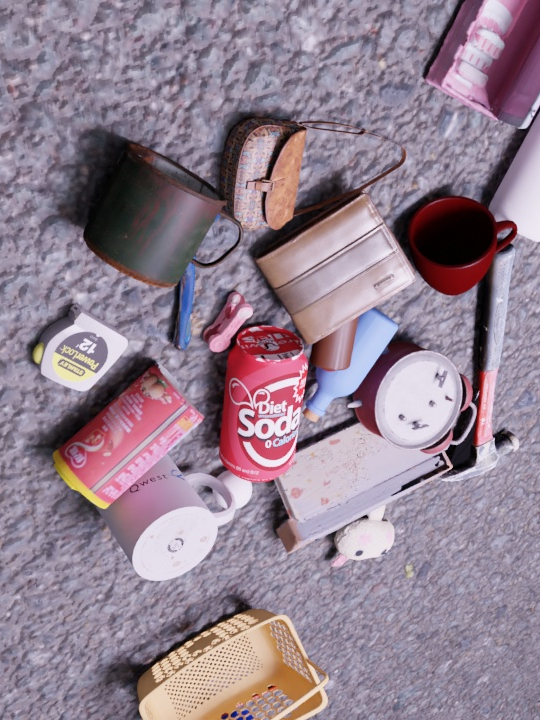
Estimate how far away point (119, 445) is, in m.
0.776
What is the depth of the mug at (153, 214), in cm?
70.7
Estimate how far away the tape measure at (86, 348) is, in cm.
76.3
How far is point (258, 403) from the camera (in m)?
0.841
